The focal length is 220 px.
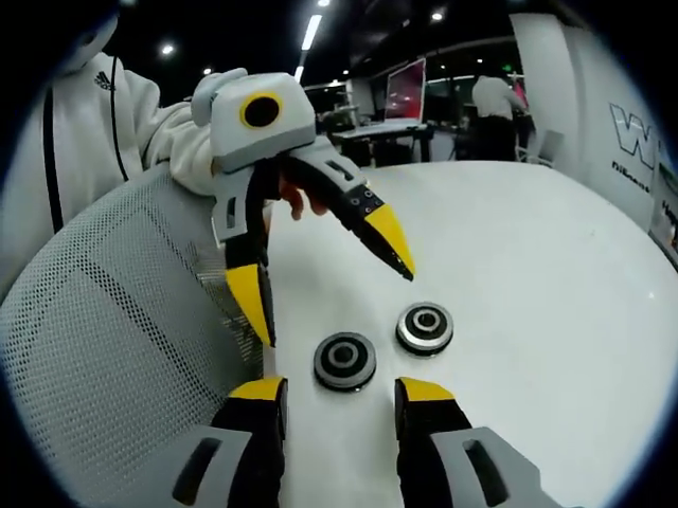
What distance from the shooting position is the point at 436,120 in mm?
2077

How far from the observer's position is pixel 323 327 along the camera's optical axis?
0.605 feet

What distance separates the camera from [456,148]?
1.648m

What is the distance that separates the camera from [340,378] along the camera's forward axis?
12.8 cm

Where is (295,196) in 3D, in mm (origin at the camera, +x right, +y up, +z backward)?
(-47, 72, -211)

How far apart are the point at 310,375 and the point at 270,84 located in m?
0.203

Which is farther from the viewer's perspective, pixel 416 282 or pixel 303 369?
pixel 416 282

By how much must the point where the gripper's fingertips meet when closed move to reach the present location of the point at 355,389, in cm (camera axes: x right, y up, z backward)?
(0.5, -1.9, -0.7)

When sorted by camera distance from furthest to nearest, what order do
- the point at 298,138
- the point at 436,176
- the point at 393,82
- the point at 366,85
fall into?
the point at 366,85 > the point at 393,82 > the point at 436,176 > the point at 298,138

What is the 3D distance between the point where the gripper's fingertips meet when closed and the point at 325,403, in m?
0.034

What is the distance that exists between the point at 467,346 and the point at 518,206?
0.342 metres

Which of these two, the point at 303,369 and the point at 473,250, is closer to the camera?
the point at 303,369

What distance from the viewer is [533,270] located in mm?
191

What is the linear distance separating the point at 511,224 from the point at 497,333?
0.219 metres

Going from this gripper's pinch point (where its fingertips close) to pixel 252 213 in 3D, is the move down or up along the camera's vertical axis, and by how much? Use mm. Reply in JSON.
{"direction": "up", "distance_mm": 101}

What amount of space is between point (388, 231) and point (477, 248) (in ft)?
0.562

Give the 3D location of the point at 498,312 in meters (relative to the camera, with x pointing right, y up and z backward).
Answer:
(0.139, -0.039, -0.162)

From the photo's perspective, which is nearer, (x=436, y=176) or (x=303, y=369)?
(x=303, y=369)

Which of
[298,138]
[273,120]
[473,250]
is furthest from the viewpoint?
[473,250]

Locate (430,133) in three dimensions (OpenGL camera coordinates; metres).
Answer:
(0.297, 0.454, -0.611)

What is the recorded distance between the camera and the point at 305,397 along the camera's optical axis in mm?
137

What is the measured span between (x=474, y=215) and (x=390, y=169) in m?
0.310

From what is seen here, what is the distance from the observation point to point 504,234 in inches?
9.96

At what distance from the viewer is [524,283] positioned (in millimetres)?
181

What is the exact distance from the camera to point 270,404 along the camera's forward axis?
3.15 inches

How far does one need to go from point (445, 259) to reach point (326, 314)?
5.60 inches

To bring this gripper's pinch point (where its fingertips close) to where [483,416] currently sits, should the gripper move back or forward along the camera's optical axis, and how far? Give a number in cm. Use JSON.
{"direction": "back", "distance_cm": 2.5}
